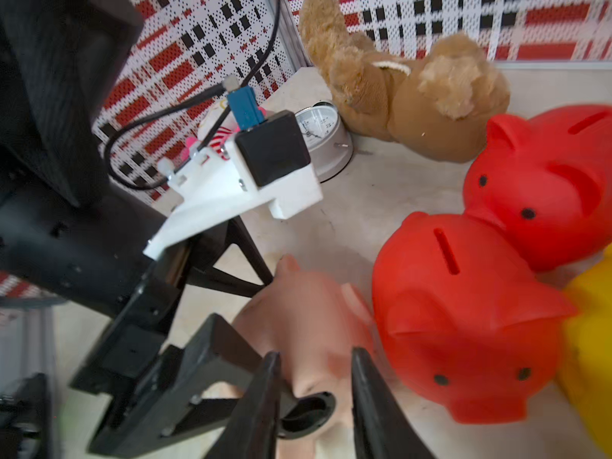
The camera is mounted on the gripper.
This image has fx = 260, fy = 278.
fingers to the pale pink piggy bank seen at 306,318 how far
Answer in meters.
About 0.069 m.
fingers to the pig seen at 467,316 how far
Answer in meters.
About 0.086 m.
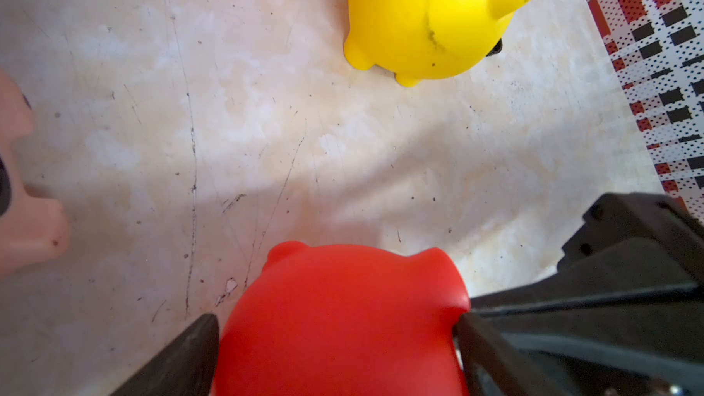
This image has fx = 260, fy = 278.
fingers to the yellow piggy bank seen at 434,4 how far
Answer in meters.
About 0.164 m.
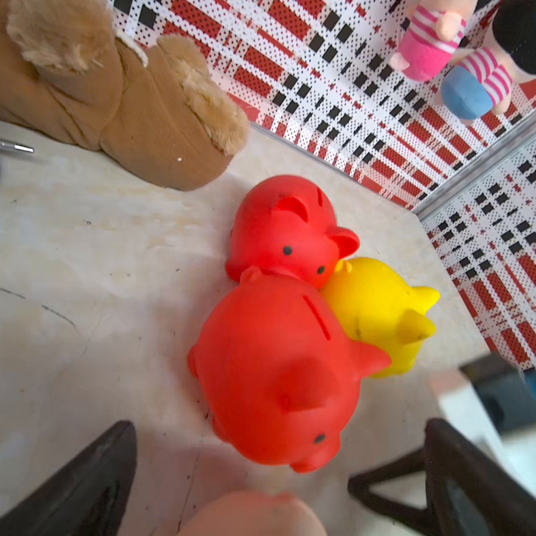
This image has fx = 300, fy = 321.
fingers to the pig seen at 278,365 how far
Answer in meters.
About 0.074 m.
